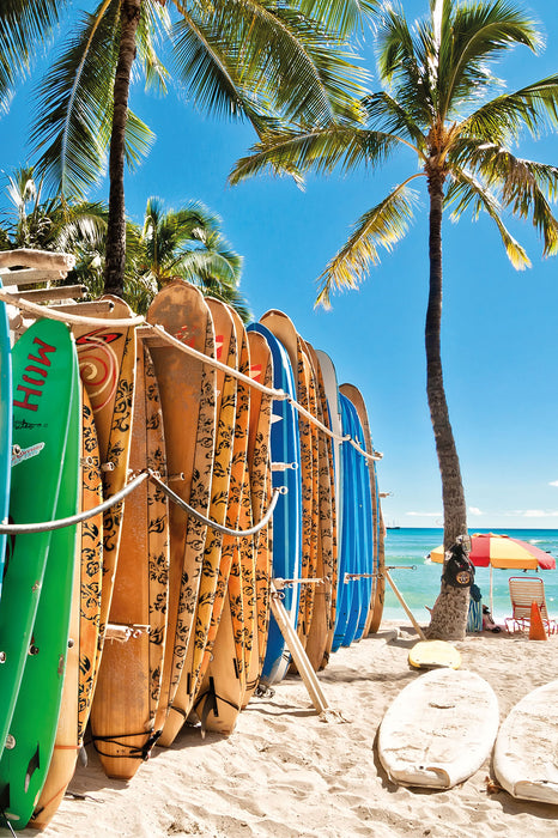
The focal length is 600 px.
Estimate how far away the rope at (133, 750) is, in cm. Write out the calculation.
Opposite edges: (91, 739), (161, 734)
Actual size ≈ 28.3 cm
Apparent size = √((161 − 91)² + (739 − 734)²) = 70 px
Depth = focal length × actual size ÷ apparent size = 600 × 28.3 ÷ 70 = 242.6 cm
